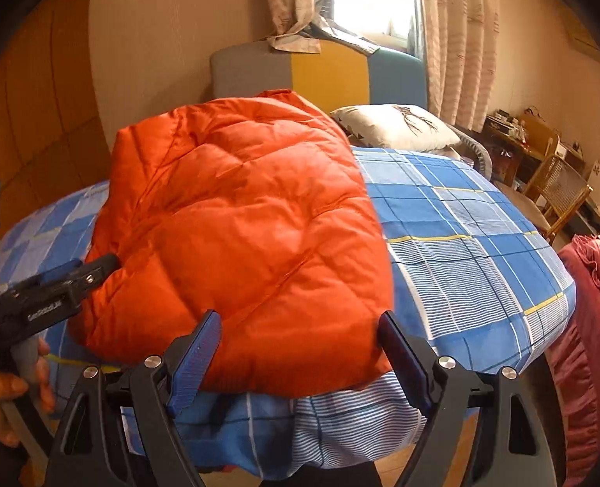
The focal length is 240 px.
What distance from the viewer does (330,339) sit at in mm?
109

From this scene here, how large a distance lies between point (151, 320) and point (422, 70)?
151.5cm

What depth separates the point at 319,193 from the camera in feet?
0.55

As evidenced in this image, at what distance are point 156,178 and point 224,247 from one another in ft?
0.38

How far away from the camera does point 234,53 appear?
32.66 inches

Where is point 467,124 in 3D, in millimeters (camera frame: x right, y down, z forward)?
(1107, -802, 1165)

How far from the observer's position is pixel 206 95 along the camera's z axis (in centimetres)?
113.7

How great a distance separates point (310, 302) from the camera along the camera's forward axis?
0.385 ft

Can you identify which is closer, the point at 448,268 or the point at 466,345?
the point at 466,345

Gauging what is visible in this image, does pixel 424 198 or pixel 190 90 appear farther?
pixel 190 90

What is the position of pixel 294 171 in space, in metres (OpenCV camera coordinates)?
(-0.004, -0.053, 0.173)

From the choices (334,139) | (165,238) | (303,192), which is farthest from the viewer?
(334,139)

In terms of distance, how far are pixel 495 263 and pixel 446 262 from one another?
10.0 centimetres

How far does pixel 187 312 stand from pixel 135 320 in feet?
0.12

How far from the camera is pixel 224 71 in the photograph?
2.817ft

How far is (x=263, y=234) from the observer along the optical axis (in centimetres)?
13.3

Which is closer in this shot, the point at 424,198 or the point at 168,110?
the point at 424,198

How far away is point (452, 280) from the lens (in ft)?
0.84

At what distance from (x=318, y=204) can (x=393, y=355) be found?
4.21 inches

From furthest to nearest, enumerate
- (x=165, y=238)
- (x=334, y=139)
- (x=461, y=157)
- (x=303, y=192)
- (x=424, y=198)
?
(x=461, y=157) → (x=424, y=198) → (x=334, y=139) → (x=303, y=192) → (x=165, y=238)

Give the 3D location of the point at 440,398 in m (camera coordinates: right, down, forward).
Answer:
(0.044, 0.048, 0.054)

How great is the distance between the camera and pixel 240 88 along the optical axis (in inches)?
35.80

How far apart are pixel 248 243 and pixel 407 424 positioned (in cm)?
18.9
